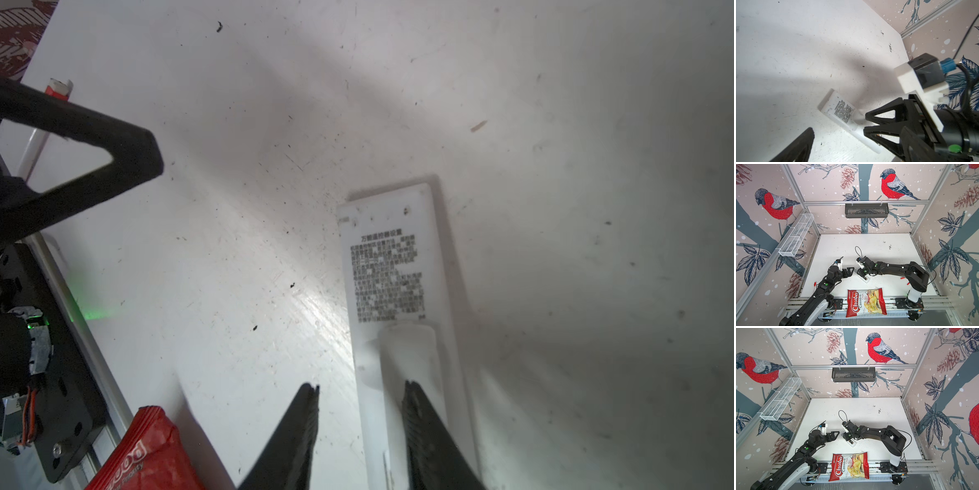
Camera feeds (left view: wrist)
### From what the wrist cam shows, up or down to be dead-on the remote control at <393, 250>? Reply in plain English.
Direction: up.

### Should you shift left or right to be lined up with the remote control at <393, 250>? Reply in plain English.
Right.

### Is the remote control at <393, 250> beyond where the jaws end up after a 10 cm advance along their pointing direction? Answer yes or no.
no

